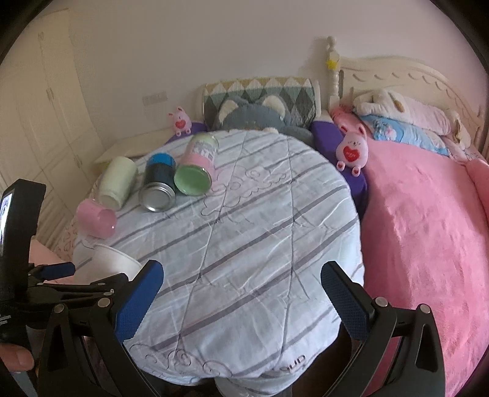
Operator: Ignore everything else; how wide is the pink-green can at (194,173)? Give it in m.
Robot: Approximately 0.06m.
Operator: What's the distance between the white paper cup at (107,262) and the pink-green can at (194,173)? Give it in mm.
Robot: Just about 189mm.
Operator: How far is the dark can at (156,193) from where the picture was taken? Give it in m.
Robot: 0.28m from the camera.
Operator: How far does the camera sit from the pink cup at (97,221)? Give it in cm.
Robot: The camera is 25cm from the pink cup at (97,221).
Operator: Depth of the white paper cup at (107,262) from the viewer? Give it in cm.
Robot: Depth: 17cm.
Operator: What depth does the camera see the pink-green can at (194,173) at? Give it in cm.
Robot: I'd say 29cm.
